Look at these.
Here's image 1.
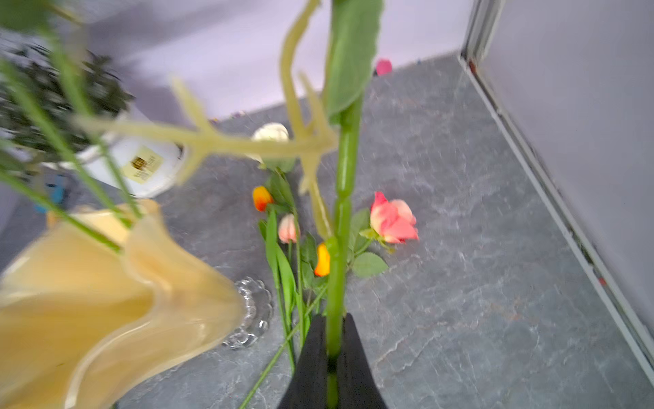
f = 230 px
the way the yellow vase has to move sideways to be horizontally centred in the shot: right.
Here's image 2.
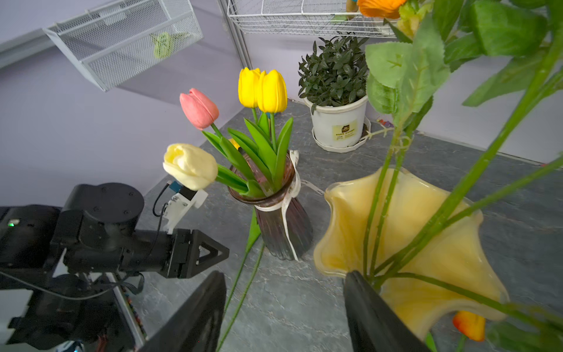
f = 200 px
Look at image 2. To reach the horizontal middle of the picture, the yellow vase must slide left.
